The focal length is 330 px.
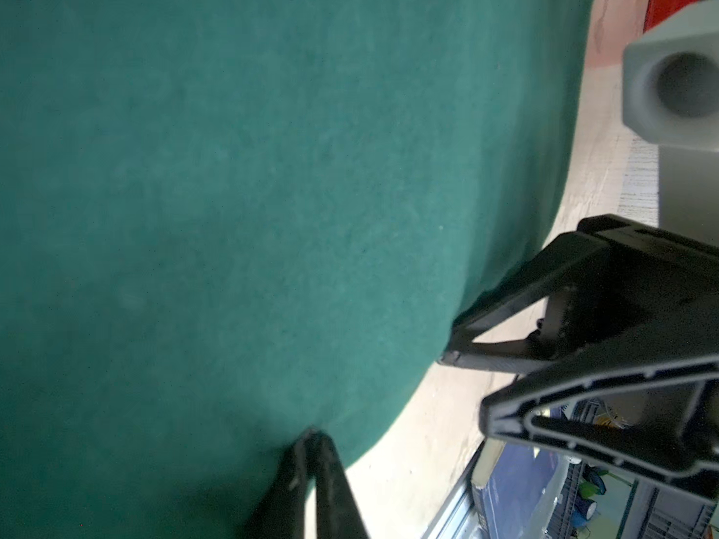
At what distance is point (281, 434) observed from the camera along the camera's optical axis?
0.299ft

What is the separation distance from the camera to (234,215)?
56 mm

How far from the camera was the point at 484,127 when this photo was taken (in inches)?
4.55

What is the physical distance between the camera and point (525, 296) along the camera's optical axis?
0.146m

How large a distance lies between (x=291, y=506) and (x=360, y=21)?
0.303ft

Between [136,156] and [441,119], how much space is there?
0.077 m

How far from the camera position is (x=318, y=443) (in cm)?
8.9

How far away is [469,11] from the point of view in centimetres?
9.1

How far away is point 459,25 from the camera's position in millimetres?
89

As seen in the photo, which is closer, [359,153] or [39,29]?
[39,29]

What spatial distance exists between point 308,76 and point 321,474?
0.081 metres

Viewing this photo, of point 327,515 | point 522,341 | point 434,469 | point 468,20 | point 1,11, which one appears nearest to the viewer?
point 1,11

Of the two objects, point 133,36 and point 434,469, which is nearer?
point 133,36

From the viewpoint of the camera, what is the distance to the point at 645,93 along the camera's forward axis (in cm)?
12.3

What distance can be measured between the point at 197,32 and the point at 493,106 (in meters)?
0.100

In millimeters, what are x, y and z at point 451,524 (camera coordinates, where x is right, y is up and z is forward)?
(64, -173, 253)

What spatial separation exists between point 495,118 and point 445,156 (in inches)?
1.32

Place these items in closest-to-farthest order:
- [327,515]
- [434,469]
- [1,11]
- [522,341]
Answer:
[1,11], [327,515], [522,341], [434,469]

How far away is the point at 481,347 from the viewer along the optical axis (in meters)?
0.153

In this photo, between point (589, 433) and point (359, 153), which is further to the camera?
point (589, 433)

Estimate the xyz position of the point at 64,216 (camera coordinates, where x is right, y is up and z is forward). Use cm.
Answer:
(-4.3, 0.7, 4.2)

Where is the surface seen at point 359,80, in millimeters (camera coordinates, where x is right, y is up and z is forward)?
(0, 37, 68)
